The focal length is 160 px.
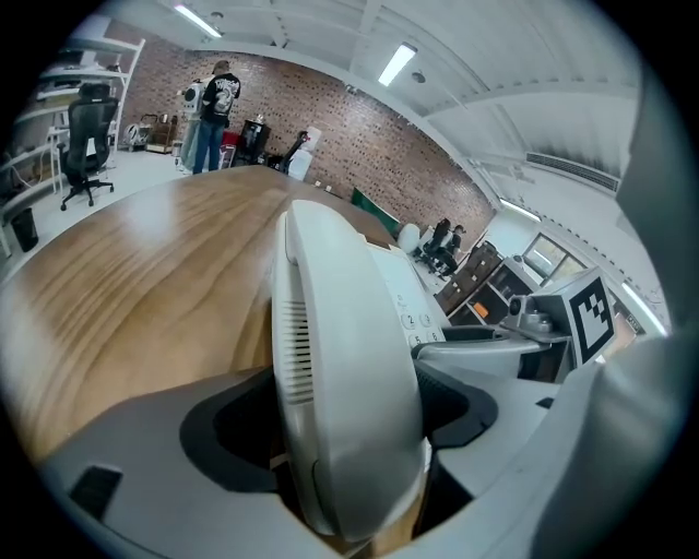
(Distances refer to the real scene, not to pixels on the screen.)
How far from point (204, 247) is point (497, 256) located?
1.893m

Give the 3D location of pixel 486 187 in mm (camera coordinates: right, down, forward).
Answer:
(3466, -2287, 3120)

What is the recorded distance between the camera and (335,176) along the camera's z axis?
294.3 cm

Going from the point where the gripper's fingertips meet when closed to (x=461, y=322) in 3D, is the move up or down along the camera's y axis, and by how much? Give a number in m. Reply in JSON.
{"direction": "down", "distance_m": 0.414}

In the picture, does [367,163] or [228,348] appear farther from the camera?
[367,163]

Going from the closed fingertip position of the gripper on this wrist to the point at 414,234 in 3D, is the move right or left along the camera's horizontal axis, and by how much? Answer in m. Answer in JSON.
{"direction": "right", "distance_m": 1.445}

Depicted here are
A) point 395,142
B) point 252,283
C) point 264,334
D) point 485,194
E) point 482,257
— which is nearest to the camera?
point 264,334

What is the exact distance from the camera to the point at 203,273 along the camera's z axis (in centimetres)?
12.8

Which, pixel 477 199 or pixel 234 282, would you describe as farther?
pixel 477 199

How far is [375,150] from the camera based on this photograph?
2.685 m

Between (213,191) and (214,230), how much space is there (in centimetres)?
15.3

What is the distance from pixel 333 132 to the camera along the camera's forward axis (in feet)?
8.002

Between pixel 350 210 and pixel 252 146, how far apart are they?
9.961 ft

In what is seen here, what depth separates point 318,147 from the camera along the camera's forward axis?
2.586m

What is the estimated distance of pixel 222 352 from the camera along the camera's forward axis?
0.094 m

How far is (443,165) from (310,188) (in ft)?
12.484

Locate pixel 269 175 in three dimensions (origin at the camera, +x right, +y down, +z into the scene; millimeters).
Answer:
(-283, -365, 497)

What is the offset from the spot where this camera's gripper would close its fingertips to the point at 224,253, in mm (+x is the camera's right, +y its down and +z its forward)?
(-148, -80, 49)

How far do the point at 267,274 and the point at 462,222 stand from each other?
4929 mm

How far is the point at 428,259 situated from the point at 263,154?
12.221 ft

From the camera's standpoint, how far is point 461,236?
3064 mm

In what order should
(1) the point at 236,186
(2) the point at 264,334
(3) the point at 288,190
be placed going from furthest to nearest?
(3) the point at 288,190
(1) the point at 236,186
(2) the point at 264,334

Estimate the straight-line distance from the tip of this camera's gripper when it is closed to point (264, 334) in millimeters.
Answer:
78

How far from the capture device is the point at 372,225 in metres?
0.589

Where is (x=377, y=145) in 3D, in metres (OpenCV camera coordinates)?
(0.544, -2.536, 2.639)

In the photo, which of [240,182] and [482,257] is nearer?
[240,182]

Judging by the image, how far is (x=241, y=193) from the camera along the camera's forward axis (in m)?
0.289
